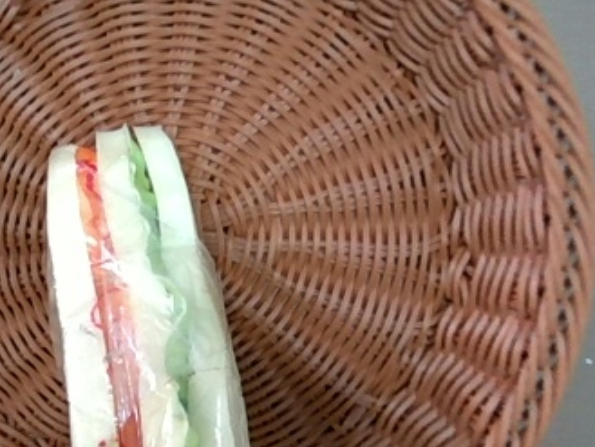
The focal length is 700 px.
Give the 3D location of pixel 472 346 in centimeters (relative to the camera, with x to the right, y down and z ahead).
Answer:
(6.5, 4.6, 26.9)

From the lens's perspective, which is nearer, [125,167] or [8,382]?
[125,167]

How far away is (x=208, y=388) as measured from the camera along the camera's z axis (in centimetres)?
20.1

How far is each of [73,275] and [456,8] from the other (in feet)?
0.51

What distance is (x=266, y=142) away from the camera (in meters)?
0.28

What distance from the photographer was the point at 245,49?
0.28 meters

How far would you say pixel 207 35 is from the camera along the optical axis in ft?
0.91

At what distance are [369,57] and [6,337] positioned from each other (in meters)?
0.19

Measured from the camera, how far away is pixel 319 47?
279 mm

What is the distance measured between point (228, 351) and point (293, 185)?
0.09m

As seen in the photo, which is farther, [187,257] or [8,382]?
[8,382]

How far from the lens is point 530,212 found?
0.826 feet

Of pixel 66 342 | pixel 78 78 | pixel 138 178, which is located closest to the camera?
pixel 66 342

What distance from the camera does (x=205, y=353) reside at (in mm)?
207

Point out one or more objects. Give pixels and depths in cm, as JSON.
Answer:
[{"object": "sandwich", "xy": [140, 353], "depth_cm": 20.2}, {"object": "basket", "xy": [398, 156], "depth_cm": 28.2}]

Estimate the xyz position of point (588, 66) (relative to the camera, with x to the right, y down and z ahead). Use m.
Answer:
(0.116, -0.063, 0.297)

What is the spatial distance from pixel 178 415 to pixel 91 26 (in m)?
0.16

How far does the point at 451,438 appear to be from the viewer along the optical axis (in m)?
0.26
